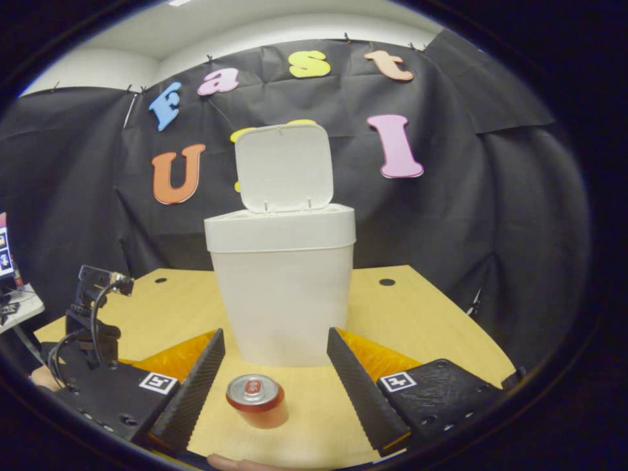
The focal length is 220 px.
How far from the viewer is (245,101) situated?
0.701 m

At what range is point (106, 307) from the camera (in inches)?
14.99

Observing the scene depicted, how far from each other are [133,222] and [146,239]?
13.9cm

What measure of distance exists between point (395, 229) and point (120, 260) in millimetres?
1305

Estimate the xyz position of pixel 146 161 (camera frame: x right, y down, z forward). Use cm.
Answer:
(-81.2, -44.3, 73.6)

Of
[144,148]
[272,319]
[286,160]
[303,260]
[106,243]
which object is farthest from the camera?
[144,148]

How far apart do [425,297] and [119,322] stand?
85.6cm

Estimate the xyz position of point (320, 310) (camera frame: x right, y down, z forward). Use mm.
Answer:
(12, 112, 264)

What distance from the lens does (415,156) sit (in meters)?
0.665

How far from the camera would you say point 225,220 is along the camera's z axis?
229 mm

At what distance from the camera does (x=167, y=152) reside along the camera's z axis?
2.427 feet

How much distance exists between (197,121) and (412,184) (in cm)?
95.9

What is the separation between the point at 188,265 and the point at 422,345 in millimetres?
924

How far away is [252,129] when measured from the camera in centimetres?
37.3

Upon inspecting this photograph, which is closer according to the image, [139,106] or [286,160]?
[286,160]

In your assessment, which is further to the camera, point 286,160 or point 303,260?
point 286,160

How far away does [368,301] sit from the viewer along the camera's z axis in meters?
0.524

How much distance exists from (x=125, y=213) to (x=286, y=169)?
96.3 cm

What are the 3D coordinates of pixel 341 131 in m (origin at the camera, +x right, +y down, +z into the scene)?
(0.118, -0.440, 0.695)

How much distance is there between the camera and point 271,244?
236 mm

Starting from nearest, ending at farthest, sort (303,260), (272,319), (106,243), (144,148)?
1. (303,260)
2. (272,319)
3. (106,243)
4. (144,148)

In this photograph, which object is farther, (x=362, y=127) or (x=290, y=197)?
(x=362, y=127)

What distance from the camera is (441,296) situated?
493 mm
